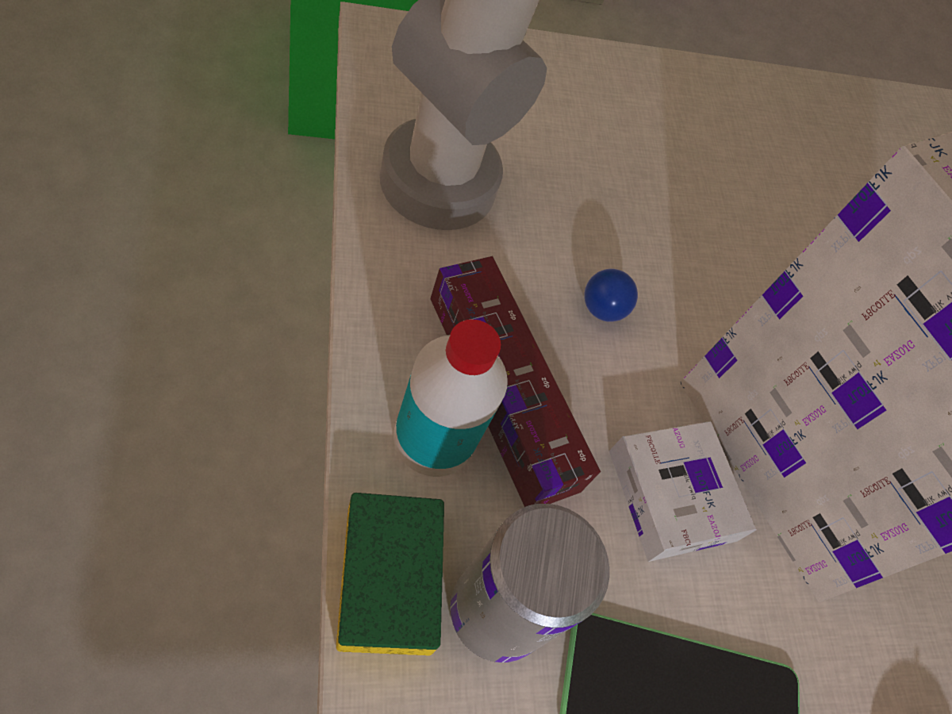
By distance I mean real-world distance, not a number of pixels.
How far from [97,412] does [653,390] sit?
1.02m

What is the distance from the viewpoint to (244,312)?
1.46m

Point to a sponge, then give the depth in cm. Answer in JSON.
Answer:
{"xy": [392, 575], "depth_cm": 49.6}

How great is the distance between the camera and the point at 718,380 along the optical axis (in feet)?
1.98

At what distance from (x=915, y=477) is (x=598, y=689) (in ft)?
0.76

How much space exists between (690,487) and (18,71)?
1638mm

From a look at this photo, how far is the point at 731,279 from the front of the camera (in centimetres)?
71.5

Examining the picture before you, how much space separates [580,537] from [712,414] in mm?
233

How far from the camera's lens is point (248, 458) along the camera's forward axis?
1.33 metres

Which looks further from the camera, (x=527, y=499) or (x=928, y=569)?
(x=928, y=569)

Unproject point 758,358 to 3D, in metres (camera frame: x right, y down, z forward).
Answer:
(0.196, 0.001, 0.559)

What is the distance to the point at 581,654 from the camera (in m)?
0.52

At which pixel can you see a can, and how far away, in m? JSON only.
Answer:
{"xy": [530, 583], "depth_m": 0.416}

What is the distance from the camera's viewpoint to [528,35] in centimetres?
81.8

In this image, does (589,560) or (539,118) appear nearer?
(589,560)

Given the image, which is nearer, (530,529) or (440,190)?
(530,529)

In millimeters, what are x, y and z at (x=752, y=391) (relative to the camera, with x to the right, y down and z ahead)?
(198, 25, 574)

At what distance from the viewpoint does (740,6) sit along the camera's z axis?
2265mm

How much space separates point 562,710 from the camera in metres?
0.50
